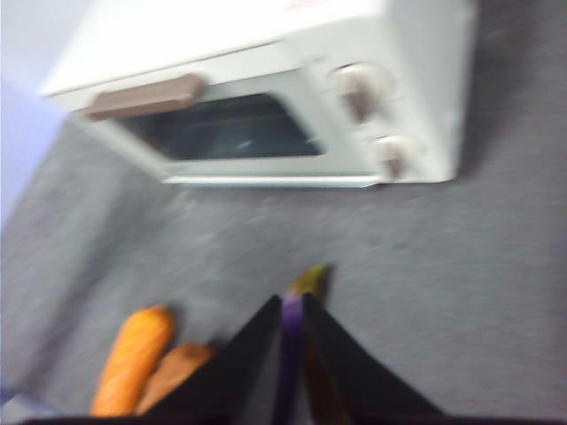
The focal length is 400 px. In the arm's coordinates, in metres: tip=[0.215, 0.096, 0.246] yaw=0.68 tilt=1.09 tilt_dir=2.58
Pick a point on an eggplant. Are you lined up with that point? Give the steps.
Eggplant: at (307, 282)
Where the gripper would land if it went straight down: (456, 417)
Error right in the image ≈ -0.102 m
Error up in the image ≈ 0.116 m
Image right, in the arm's axes = (cos(yaw), sin(yaw)) = (cos(0.68), sin(0.68)) = (0.778, 0.629)
Image up, in the arm's axes = (-sin(yaw), cos(yaw)) = (-0.629, 0.778)
Move = error right · image right + error up · image up = -0.102 · (0.778, 0.629) + 0.116 · (-0.629, 0.778) = (-0.152, 0.026) m
Target = tip + move = (0.215, 0.096) + (-0.152, 0.026) = (0.063, 0.122) m
Distance to move = √((-0.152)² + 0.026²) = 0.154 m
Lined up (within 0.02 m)? 0.154 ≥ 0.02, so no
